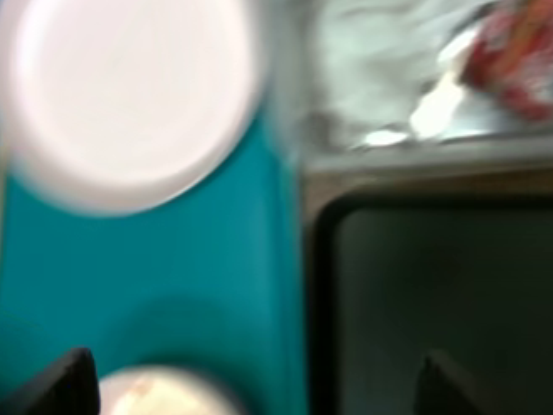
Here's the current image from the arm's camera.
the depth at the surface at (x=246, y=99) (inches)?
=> 12.2
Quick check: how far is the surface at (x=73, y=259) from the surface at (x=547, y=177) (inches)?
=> 11.1
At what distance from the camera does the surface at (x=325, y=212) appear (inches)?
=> 12.2
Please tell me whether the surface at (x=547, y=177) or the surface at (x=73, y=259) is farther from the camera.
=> surface at (x=73, y=259)
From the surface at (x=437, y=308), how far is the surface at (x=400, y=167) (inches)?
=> 3.1
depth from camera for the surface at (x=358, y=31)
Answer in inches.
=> 10.2
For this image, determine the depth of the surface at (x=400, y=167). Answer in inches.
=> 11.6
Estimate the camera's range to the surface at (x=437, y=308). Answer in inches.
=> 11.9
